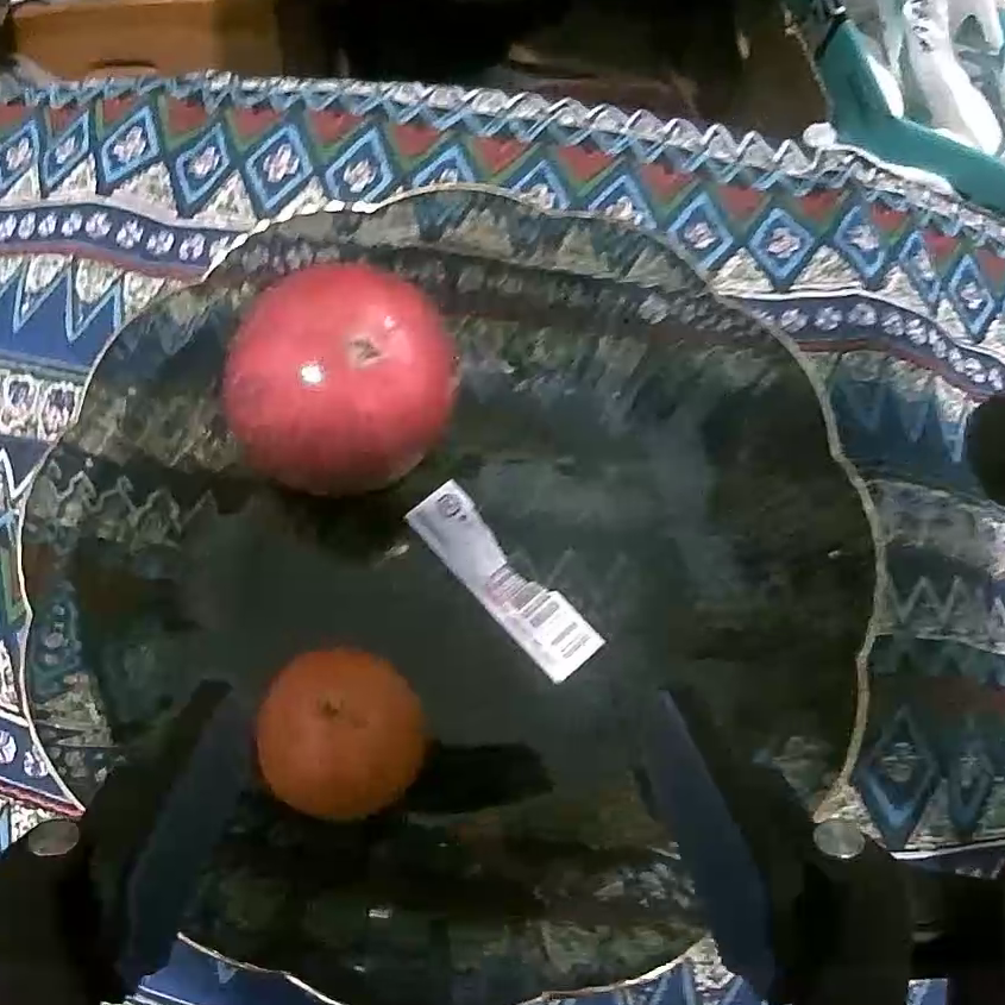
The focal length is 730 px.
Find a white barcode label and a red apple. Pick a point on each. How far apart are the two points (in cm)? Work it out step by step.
White barcode label: pixel (507, 586), depth ≈ 23.1 cm
Red apple: pixel (340, 378), depth ≈ 19.4 cm
Gap across the image ≈ 7.7 cm
Depth gap = 23.1 - 19.4 = 3.7 cm
Straight-line distance = √(gap across the image² + depth gap²) = √(7.7² + 3.7²) = 8.5 cm
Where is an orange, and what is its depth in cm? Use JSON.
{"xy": [340, 734], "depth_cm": 17.3}
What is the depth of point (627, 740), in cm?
21.2
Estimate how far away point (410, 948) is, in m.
0.177
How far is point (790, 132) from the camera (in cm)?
44.7
